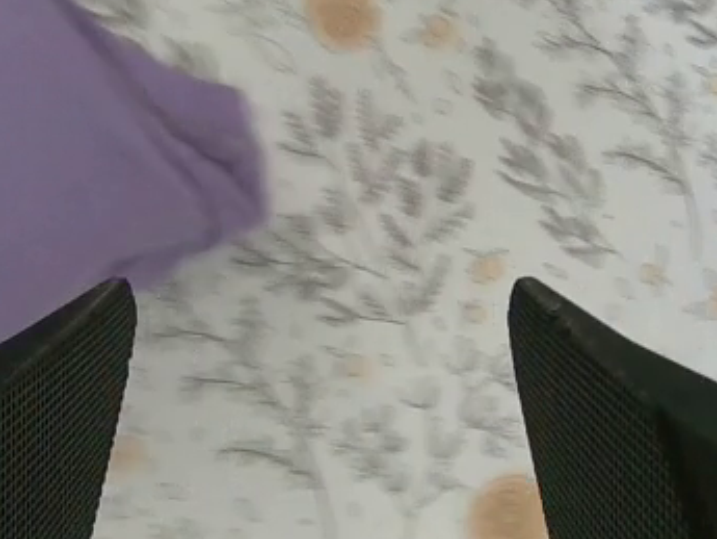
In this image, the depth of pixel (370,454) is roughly thirty-four centimetres.
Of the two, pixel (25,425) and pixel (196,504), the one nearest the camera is pixel (25,425).
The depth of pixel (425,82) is thirty-three centimetres.
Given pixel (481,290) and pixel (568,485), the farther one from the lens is pixel (481,290).
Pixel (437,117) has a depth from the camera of thirty-three centimetres.
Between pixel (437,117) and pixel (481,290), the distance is seven centimetres.
